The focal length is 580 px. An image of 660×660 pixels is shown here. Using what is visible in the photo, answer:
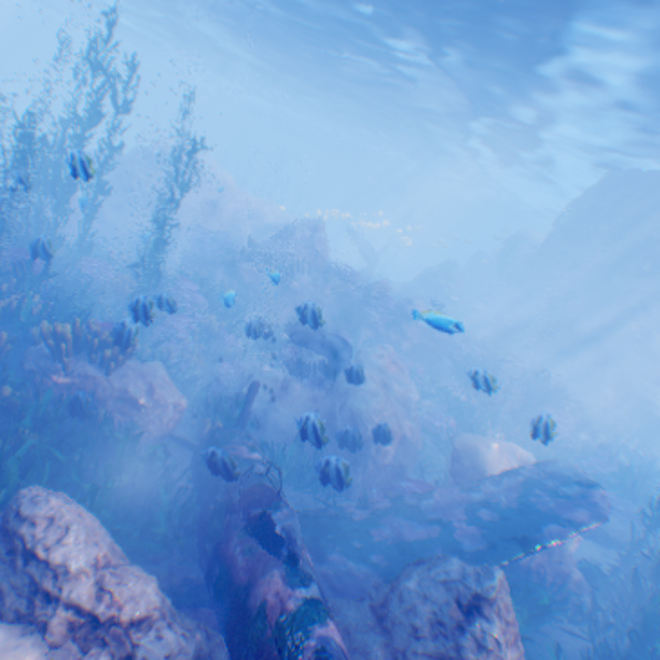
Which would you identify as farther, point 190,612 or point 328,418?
point 328,418

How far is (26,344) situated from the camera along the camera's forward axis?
11.8 m

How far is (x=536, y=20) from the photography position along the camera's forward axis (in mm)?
16765

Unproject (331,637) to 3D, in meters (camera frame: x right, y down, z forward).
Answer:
(-0.01, 2.71, 5.47)

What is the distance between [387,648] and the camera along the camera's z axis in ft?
22.7

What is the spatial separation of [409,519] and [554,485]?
113 inches

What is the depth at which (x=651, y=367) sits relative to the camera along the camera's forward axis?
96.6 ft

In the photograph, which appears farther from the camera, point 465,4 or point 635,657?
point 465,4

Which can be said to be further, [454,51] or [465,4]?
[454,51]

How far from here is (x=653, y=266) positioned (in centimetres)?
2831

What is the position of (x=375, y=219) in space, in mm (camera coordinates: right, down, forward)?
(5000, -12957, 66059)

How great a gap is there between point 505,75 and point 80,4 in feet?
117

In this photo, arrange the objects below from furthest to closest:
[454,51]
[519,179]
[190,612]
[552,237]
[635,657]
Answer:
[519,179] > [552,237] > [454,51] > [635,657] > [190,612]

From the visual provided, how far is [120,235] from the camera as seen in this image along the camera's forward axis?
1122 inches

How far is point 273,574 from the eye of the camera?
6.37 meters

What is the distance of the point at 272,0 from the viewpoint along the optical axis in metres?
23.7

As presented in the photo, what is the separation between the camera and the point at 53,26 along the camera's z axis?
201 feet

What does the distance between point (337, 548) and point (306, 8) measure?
2167 cm

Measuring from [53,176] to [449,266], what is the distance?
24781 millimetres

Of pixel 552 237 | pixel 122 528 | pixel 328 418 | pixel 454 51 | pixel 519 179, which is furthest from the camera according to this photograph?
pixel 519 179

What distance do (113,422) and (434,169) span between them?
55.7m

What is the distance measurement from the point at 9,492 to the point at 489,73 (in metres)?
22.6

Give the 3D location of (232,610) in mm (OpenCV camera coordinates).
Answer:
(-1101, 3037, 6605)
